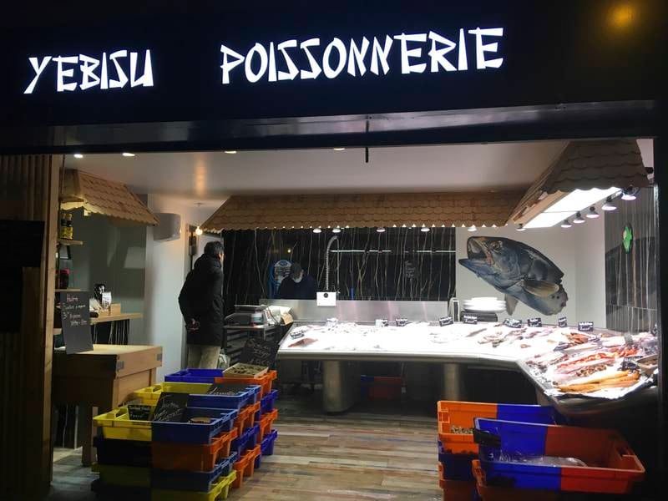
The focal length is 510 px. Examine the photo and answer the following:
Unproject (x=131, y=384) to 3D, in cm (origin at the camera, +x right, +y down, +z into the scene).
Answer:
(-175, 116, 443)

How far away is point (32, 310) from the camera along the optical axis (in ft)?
12.5

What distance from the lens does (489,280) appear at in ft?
27.6

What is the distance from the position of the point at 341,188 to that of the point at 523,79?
5.40m

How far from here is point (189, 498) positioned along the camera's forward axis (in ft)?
11.4

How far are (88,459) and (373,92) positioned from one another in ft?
13.8

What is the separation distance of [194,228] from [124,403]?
5.55 meters

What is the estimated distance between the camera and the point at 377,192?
25.3 feet

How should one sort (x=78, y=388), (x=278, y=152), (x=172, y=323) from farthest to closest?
(x=172, y=323) → (x=278, y=152) → (x=78, y=388)

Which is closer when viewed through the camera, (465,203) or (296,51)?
(296,51)

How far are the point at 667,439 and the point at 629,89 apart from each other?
4.67ft

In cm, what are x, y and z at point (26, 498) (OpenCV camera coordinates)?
(-224, 180, 372)

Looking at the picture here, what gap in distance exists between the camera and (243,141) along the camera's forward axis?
2.49 metres

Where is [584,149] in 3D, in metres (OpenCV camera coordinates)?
(2.08, -0.84, 4.25)

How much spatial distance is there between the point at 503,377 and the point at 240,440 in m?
3.69

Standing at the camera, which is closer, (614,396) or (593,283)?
(614,396)

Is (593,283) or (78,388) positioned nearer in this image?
(78,388)

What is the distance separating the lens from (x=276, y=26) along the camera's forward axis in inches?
89.8

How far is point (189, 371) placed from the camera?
4.93 m

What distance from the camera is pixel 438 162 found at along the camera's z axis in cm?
577

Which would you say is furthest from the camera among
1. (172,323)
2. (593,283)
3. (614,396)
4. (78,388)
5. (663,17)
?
(172,323)

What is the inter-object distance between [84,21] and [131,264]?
18.9ft

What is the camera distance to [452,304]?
24.1 feet
